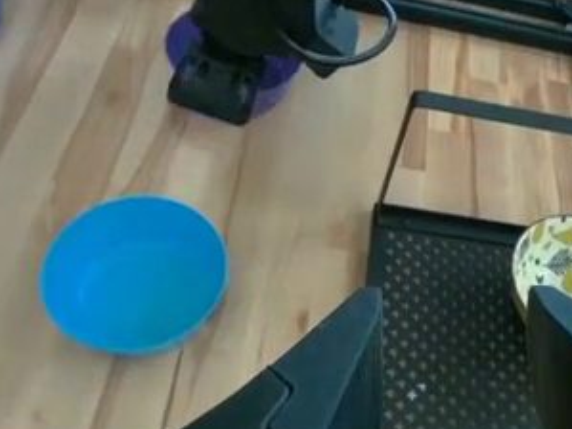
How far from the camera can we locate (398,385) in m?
0.460

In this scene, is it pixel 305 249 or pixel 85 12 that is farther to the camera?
pixel 85 12

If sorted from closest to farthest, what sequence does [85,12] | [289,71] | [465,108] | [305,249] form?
[465,108] → [305,249] → [289,71] → [85,12]

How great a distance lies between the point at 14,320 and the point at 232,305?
148mm

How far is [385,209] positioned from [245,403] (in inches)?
18.86

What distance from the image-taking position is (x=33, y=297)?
0.489m

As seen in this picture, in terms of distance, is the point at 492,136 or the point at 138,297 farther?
the point at 492,136

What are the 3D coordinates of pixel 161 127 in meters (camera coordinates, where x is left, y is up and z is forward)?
(0.106, 0.077, 0.582)

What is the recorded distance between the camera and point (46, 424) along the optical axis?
0.441m

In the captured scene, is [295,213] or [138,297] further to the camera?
[295,213]

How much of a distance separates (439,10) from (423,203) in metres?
0.255

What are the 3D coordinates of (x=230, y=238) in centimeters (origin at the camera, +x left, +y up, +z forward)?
(4.2, -1.9, 52.4)

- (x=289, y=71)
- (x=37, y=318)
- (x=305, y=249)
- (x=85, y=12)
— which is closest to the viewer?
(x=37, y=318)

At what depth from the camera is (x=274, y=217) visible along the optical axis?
0.538m

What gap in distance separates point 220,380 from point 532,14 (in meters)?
0.553

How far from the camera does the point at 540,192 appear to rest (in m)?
0.571

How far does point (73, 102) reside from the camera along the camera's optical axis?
1.937 ft

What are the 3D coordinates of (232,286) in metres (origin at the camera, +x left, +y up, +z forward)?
(0.039, -0.056, 0.501)

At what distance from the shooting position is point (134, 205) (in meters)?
0.487

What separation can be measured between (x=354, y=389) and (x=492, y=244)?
1.609 ft

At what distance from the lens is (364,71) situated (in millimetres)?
639

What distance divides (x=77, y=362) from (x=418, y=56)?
43.8 centimetres

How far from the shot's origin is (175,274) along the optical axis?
496mm
